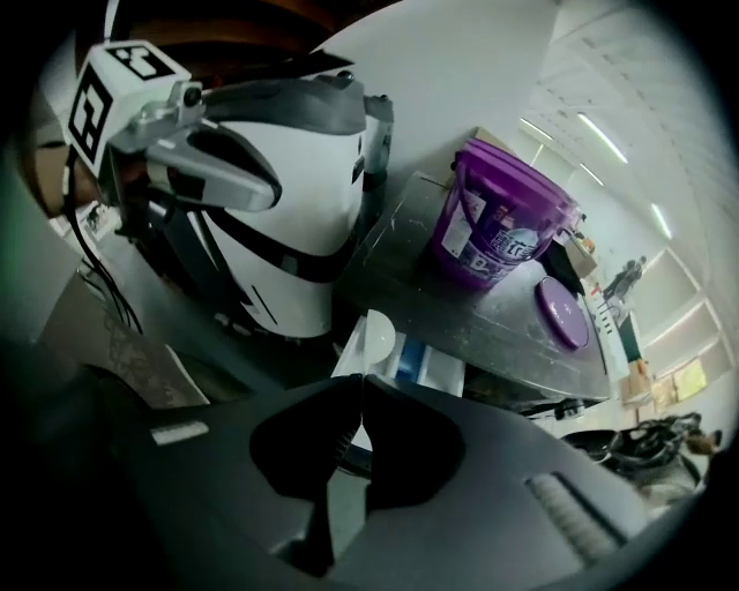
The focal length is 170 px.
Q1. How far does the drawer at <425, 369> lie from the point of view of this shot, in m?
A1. 0.208

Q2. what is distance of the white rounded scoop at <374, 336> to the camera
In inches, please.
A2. 5.3

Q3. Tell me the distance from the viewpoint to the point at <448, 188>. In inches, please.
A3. 18.8

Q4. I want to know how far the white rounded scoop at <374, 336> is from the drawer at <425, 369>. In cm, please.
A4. 12.2

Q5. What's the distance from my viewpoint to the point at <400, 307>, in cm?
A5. 19.5

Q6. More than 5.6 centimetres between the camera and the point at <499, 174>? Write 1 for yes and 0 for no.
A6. 1

